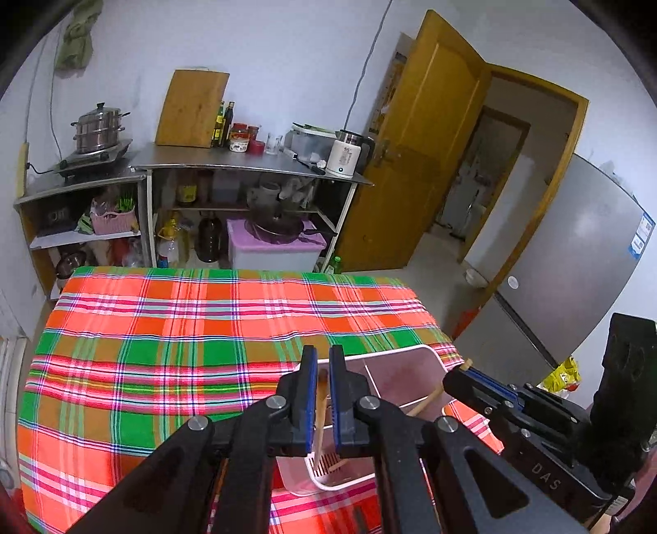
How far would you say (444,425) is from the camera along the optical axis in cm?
6.4

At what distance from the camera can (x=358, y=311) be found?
0.472 metres

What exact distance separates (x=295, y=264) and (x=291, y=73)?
1.144 metres

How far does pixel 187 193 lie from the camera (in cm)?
114.2

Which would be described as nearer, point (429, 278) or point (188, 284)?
point (188, 284)

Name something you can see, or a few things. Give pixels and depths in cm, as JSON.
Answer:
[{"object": "pink utensil basket", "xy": [415, 362], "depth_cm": 23.9}, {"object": "plaid tablecloth", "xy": [173, 337], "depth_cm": 29.8}]

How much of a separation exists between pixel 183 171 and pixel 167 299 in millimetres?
1066

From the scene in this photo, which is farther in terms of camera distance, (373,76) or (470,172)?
(470,172)

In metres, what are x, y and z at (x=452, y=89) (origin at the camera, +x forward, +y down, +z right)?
(1.098, -1.281, 0.819)

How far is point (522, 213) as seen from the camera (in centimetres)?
202.4

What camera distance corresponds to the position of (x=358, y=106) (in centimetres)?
134.5

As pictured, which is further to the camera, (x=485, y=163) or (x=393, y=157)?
(x=485, y=163)

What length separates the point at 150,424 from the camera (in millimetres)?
198

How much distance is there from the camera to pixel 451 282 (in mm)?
2331

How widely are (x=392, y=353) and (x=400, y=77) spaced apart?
1487 mm

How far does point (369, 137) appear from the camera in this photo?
1.427 meters

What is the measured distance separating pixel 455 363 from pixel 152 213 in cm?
119.5

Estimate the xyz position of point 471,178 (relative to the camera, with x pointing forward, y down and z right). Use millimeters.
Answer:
(3079, -1632, 2190)
